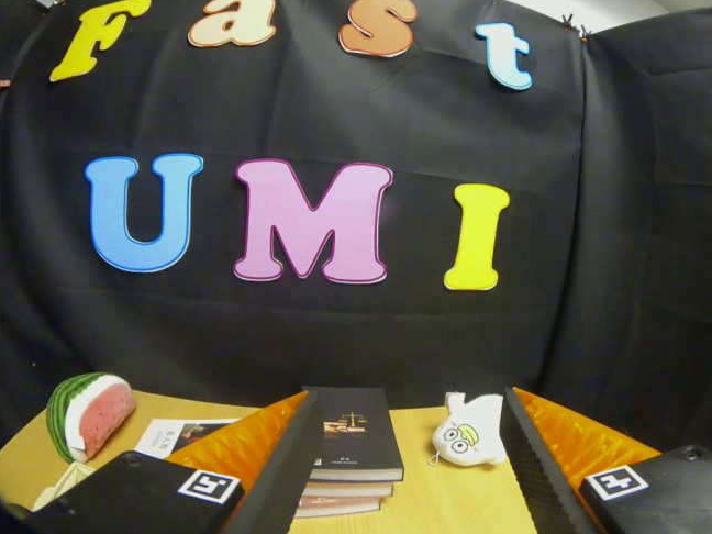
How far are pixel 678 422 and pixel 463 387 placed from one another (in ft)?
2.11

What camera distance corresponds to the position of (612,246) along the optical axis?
2.883 ft

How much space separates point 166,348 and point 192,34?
3.100 feet

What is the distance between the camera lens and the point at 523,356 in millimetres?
987

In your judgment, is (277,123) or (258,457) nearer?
(258,457)

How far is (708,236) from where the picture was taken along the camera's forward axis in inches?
22.38

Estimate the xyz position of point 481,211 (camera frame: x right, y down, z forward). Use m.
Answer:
(0.327, -0.168, 0.892)

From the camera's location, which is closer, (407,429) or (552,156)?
(407,429)

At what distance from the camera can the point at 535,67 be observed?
854 mm

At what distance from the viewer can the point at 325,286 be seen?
0.86 metres

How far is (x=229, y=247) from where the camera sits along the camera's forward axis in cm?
81.3

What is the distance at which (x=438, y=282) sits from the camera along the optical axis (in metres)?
0.90

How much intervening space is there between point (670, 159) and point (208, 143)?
1228 millimetres

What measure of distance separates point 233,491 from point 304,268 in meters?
0.78

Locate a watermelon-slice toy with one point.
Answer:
[87, 414]

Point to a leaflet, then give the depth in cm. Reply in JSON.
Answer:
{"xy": [177, 435], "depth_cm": 54.9}

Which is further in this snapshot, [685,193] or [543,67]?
[543,67]

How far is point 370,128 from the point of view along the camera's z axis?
816 millimetres

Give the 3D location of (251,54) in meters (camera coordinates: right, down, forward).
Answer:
(-0.293, -0.606, 0.737)
